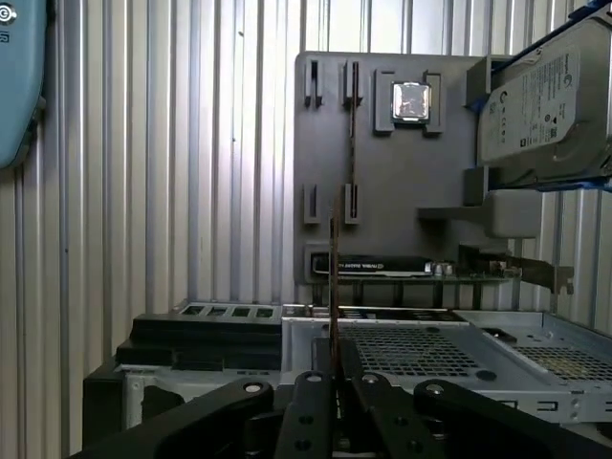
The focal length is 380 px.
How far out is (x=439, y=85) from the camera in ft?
1.117

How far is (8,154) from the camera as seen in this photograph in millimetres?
312

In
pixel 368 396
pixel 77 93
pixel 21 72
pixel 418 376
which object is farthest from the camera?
pixel 77 93

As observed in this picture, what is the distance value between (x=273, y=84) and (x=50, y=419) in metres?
0.381

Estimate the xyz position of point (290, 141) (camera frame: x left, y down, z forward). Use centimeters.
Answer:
(1.5, -8.7, 35.3)

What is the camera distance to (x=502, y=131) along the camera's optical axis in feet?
1.017

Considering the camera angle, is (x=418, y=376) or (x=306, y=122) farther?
(x=306, y=122)

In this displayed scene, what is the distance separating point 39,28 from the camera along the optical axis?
1.012ft

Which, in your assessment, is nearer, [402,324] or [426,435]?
[426,435]

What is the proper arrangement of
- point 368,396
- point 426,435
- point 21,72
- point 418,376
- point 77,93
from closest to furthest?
point 426,435 < point 368,396 < point 418,376 < point 21,72 < point 77,93

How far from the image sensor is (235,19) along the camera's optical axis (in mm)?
347

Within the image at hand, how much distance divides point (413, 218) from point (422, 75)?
13.2 cm

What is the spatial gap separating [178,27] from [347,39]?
0.515 ft

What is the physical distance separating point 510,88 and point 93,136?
1.193ft

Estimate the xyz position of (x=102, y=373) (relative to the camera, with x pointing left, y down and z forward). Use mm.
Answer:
(104, 71, 191)

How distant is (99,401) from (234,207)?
20.3cm

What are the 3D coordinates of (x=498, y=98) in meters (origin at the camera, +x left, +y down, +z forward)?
(-0.161, -0.113, 0.314)

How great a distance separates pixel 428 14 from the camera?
0.354 m

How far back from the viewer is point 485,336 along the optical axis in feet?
0.935

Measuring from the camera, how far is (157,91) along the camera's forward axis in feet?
1.136

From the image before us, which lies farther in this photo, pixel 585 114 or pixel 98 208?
pixel 98 208

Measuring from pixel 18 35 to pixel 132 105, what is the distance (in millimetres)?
94

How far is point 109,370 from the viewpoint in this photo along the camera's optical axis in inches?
7.68
